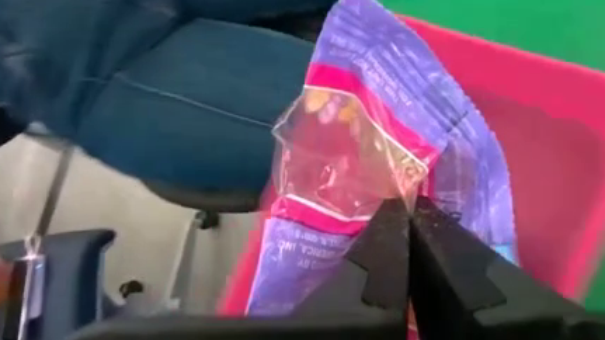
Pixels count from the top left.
The estimated depth of the surface at [454, 70] from the camera is 21.0 cm.
In camera coordinates, the surface at [198, 238] has a depth of 136.2 cm.
The surface at [105, 103] and the surface at [454, 70] sit about 45.4 cm from each other.
Seen from the camera, of the surface at [484, 6] and the surface at [456, 207] the further one is the surface at [484, 6].
